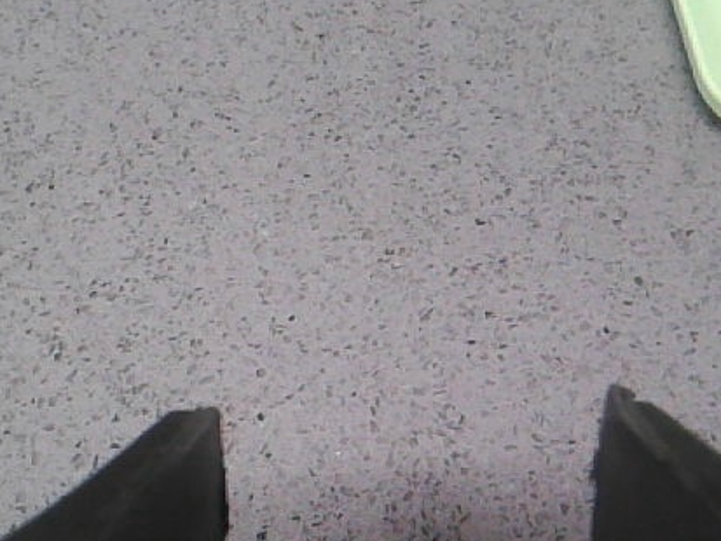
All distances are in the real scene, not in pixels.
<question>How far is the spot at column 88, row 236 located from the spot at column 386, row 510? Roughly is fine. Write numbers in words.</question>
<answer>Five inches</answer>
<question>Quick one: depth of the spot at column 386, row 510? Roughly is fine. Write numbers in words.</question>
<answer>Nine inches</answer>
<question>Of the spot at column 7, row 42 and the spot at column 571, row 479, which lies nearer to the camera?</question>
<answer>The spot at column 571, row 479</answer>
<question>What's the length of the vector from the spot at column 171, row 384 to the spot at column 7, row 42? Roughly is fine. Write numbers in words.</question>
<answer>Six inches</answer>
